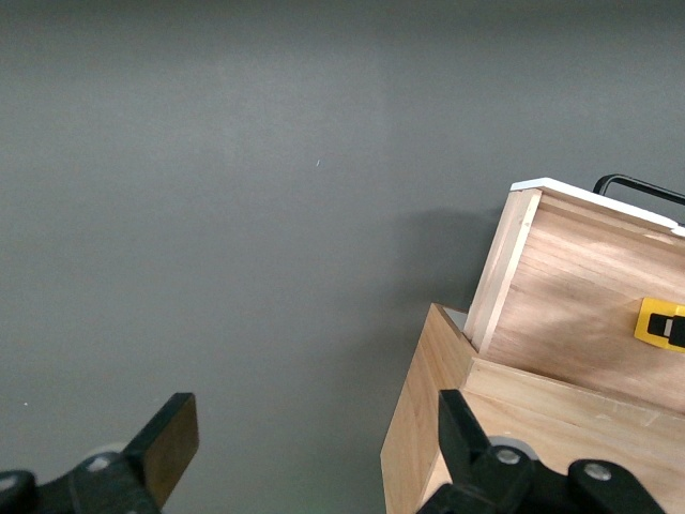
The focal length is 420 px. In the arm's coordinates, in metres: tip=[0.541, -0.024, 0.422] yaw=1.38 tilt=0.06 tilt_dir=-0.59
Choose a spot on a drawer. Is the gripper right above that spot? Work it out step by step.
Drawer: at (578, 311)
Where the gripper would land: (346, 260)
Error right in the picture: about 0.277 m
Error up in the picture: about -0.050 m
Picture right, in the arm's axes = (cos(yaw), sin(yaw)) = (cos(1.38), sin(1.38)) = (0.190, 0.982)
Picture up, in the arm's axes = (-sin(yaw), cos(yaw)) = (-0.982, 0.190)
Move = error right * picture right + error up * picture up = 0.277 * (0.190, 0.982) + (-0.050) * (-0.982, 0.190) = (0.102, 0.263) m
Goal = tip + move = (0.541, -0.024) + (0.102, 0.263) = (0.643, 0.239) m
Distance to move = sqrt(0.102^2 + 0.263^2) = 0.282 m
Lined up (within 0.02 m)? 0.282 >= 0.02, so no
